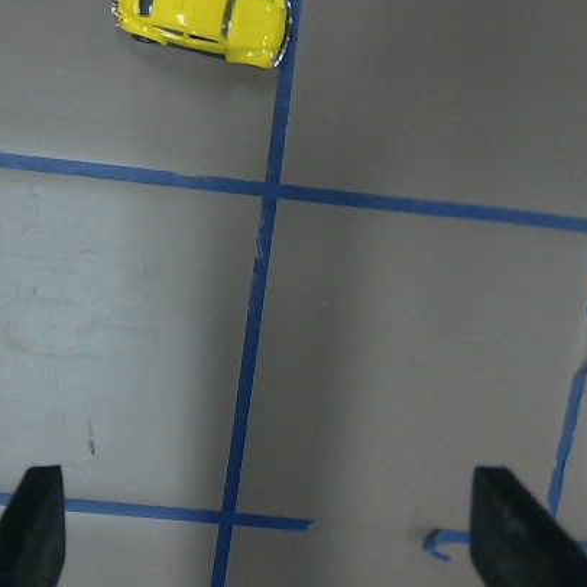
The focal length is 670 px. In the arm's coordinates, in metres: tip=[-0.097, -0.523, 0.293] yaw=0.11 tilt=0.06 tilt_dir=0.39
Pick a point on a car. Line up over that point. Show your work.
Car: pixel (166, 5)
Going straight down, the gripper lands at: (207, 282)
Gap right in the image ≈ -0.022 m
Gap up in the image ≈ 0.177 m
Image right, in the arm's axes = (cos(yaw), sin(yaw)) = (cos(0.11), sin(0.11)) = (0.994, 0.110)
Image up, in the arm's axes = (-sin(yaw), cos(yaw)) = (-0.110, 0.994)
Move = gap right × image right + gap up × image up = -0.022 × (0.994, 0.110) + 0.177 × (-0.110, 0.994) = (-0.041, 0.174) m
Target = tip + move = (-0.097, -0.523) + (-0.041, 0.174) = (-0.138, -0.349) m
Distance to move = √((-0.041)² + 0.174²) = 0.179 m
Lined up before moving (within 0.02 m)? 0.179 ≥ 0.02, so no
